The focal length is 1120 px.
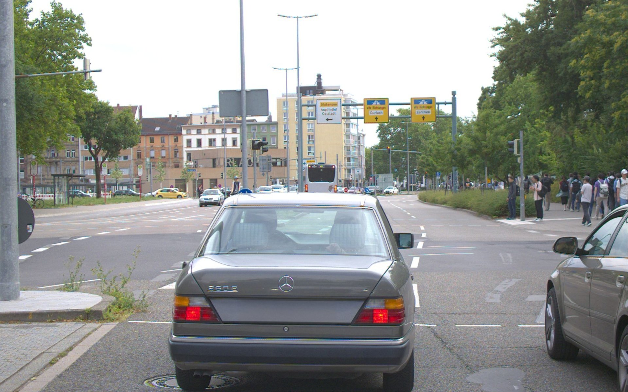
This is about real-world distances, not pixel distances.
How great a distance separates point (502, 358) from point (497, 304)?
4.21 m

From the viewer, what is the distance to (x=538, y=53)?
6344 cm

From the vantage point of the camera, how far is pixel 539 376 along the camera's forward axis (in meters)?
9.06

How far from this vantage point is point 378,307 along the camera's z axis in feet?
22.2

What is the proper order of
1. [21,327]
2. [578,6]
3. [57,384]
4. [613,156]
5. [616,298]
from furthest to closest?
1. [578,6]
2. [613,156]
3. [21,327]
4. [57,384]
5. [616,298]

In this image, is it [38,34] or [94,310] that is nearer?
[94,310]

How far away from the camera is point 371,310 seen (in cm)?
683

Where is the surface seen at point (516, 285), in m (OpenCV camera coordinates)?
(3.02, 1.37, 16.52)

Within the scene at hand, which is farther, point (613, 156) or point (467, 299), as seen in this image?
point (613, 156)

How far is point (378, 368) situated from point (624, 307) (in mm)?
1633

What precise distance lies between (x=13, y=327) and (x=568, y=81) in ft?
185

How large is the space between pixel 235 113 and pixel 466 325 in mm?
28236

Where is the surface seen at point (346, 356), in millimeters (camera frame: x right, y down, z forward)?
(209, 983, 6745)

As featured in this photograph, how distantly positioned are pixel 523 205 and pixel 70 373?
3770 cm

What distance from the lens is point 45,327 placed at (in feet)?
38.6

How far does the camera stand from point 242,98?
3971 cm

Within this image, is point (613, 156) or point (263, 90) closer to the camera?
point (263, 90)

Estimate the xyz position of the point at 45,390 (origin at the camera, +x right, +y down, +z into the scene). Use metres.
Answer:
(-1.94, 1.43, 8.16)

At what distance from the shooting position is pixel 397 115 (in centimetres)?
7746

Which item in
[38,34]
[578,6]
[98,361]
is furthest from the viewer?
[38,34]

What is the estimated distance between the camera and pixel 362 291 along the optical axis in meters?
6.77

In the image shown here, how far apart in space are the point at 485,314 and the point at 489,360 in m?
3.30

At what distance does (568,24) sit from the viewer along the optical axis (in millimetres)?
64237
